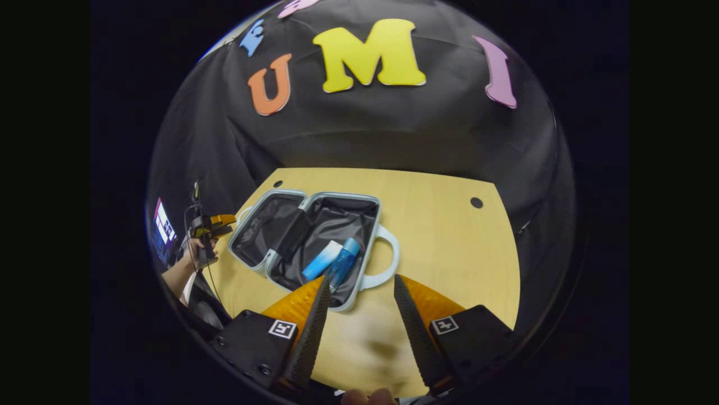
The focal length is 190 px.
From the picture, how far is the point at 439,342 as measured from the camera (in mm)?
62

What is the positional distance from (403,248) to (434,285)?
0.14 m

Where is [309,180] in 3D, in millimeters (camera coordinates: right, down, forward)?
(-216, -209, 828)

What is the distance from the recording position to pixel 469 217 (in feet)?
1.68

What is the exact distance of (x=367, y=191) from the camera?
2.267 feet

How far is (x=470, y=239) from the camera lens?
17.94 inches

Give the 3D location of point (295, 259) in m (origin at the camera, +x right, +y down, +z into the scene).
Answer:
(-0.163, 0.121, 0.476)

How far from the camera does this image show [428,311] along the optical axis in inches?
3.77

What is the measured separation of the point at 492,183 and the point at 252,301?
986mm

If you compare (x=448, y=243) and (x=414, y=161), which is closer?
(x=448, y=243)

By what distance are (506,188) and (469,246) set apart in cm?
49.5

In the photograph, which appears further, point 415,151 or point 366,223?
point 415,151

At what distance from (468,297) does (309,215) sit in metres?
0.51

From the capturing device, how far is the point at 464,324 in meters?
0.07

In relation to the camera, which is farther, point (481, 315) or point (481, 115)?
point (481, 115)

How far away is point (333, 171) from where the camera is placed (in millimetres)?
842

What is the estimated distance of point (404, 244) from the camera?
493 millimetres

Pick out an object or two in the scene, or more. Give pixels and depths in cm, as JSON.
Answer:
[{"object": "yellow wooden desk", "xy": [449, 242], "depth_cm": 46.5}, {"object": "blue cap", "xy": [350, 247], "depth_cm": 42.8}, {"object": "white-and-blue squeeze tube", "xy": [321, 261], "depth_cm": 42.9}]
